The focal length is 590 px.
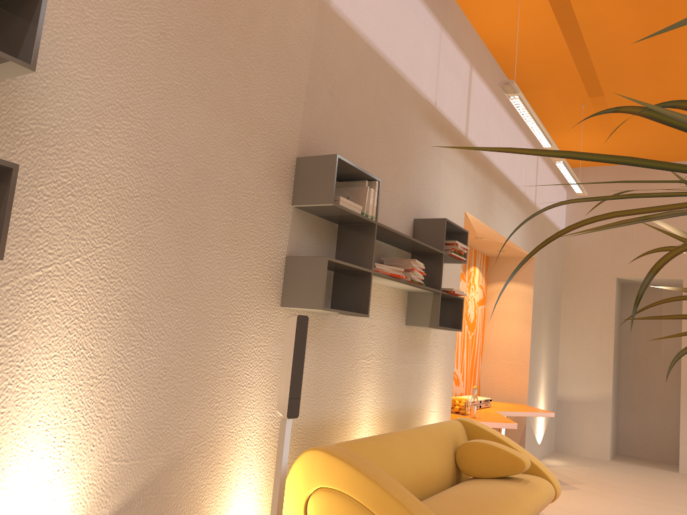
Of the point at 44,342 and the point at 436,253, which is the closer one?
the point at 44,342

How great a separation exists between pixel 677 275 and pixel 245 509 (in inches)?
298

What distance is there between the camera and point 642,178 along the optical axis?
28.6 ft

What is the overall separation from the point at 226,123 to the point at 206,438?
139cm

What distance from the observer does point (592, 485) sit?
6.65 m

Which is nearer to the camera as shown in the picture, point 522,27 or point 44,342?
point 44,342

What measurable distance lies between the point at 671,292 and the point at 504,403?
12.3 feet

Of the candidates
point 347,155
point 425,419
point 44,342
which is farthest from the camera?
point 425,419

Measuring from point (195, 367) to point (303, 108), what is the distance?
1.48 meters

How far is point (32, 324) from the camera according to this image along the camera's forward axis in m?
1.91

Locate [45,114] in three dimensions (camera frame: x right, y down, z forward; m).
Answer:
(-0.97, -0.47, 1.94)

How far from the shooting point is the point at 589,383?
865 cm

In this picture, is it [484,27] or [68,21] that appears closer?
[68,21]

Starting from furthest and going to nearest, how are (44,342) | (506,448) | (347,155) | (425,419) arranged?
(425,419) → (506,448) → (347,155) → (44,342)

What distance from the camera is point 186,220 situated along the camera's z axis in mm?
2472

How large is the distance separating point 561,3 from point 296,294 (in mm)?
3664

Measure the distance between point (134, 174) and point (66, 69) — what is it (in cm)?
43

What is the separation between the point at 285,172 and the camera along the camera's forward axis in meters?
3.05

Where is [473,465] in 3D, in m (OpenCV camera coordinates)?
(0.86, 1.38, 3.96)

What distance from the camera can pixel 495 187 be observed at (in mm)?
6103

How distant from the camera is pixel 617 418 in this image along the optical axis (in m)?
9.07

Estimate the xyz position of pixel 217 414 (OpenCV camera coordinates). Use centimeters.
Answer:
(-56, 70, 264)

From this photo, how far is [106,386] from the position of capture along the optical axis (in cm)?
215
